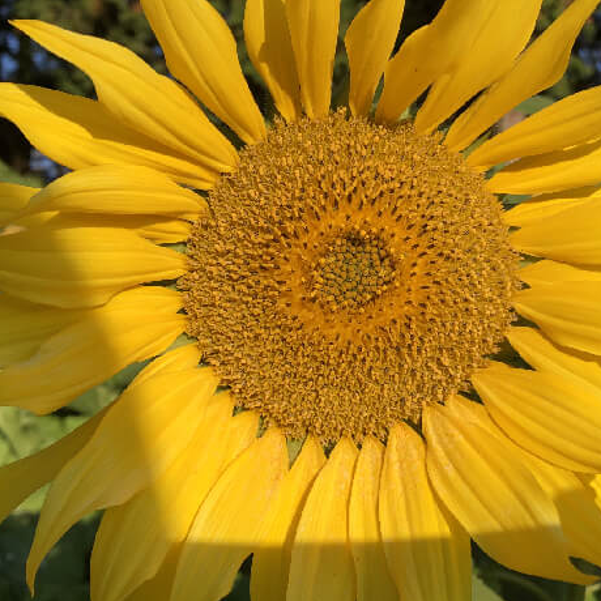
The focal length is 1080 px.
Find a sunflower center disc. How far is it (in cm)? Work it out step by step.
Location: (348, 277)
Opposite edges: (199, 342), (499, 209)
Size in the image = √((499 - 199)² + (342 - 209)²) = 328 px
Physical size ≈ 10.2 cm
Distance = focal length × physical size / size in the image = 1080 × 10.2 / 328 = 33.6 cm
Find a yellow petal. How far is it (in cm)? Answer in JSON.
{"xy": [425, 558], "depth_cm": 29.7}
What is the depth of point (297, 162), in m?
0.332
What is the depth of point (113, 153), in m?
0.322
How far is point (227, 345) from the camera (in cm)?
33.5
